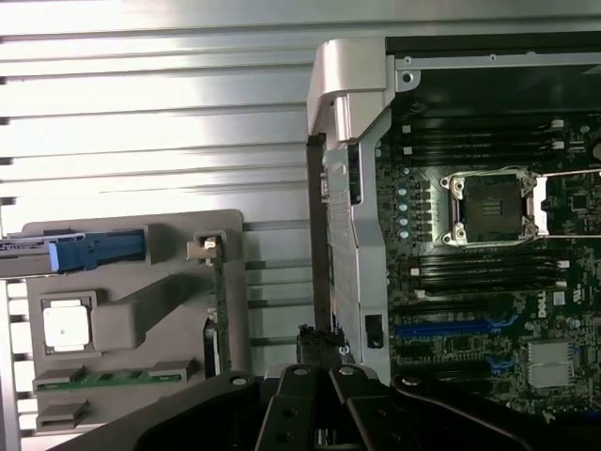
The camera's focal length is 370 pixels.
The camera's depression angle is 89 deg.
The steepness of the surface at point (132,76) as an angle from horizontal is 0 deg.
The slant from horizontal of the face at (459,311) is 1 deg.
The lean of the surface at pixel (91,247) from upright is 2 deg.
